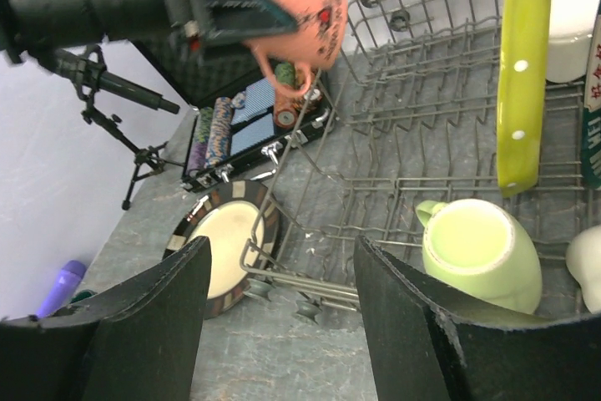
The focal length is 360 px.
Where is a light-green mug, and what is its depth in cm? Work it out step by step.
Position in the image: (481, 258)
Edge pixels: (424, 228), (540, 271)
Apparent size = √((540 − 424)² + (271 − 228)²) = 124 px
True size ≈ 8.4 cm
Distance = focal length × true size ÷ apparent size = 360 × 8.4 ÷ 124 = 24.4 cm
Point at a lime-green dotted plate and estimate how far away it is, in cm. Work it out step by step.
Position in the image: (525, 21)
Edge pixels: (498, 96), (544, 99)
Apparent size = √((544 − 498)² + (99 − 96)²) = 46 px
True size ≈ 2.8 cm
Distance = focal length × true size ÷ apparent size = 360 × 2.8 ÷ 46 = 21.9 cm
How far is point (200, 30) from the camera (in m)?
0.27
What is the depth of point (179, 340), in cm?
10.2
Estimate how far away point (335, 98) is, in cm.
59.7
